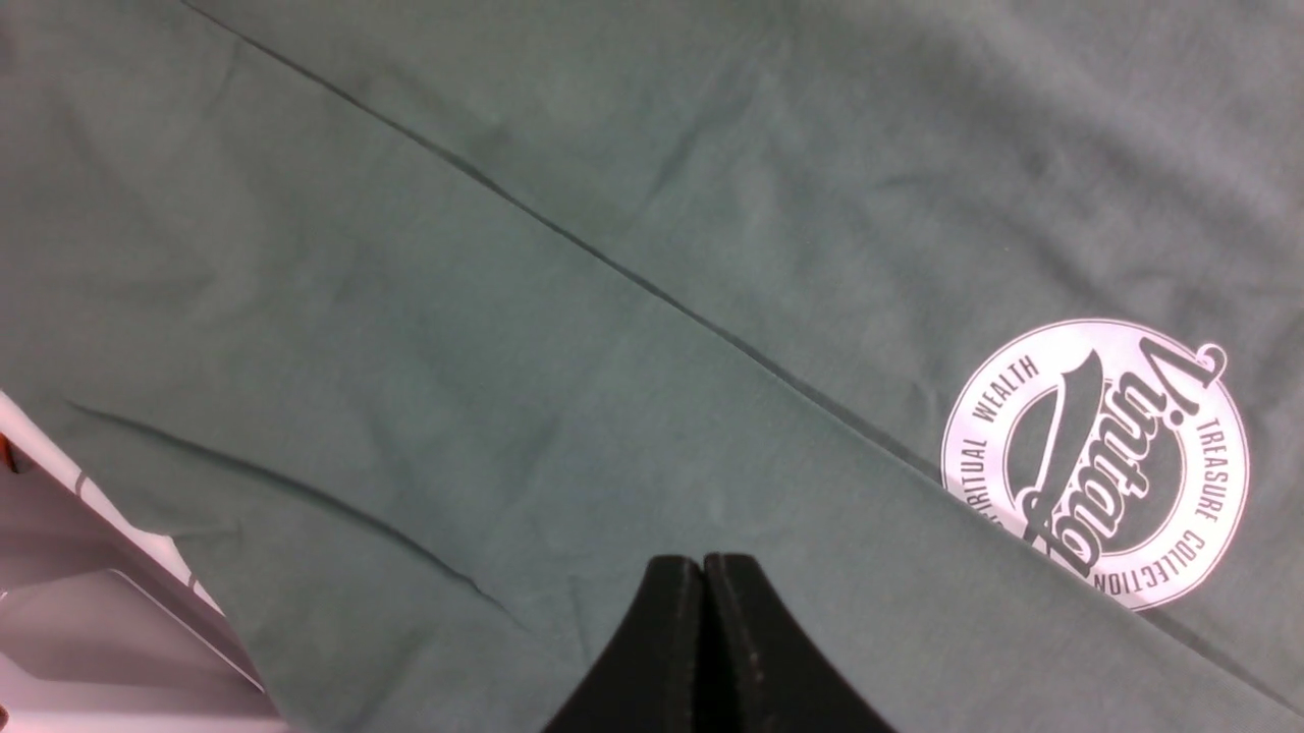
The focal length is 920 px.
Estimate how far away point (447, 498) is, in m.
0.274
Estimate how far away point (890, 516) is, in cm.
26.1
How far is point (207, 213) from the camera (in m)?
0.284
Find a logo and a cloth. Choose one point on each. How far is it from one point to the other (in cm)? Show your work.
Logo: at (1093, 444), depth ~ 25.7 cm
Cloth: at (518, 293), depth ~ 26.9 cm
Gap across the image ~ 16.7 cm
Depth gap = 26.9 - 25.7 = 1.2 cm
Distance = sqrt(gap across the image**2 + depth gap**2) = sqrt(16.7**2 + 1.2**2) = 16.7 cm
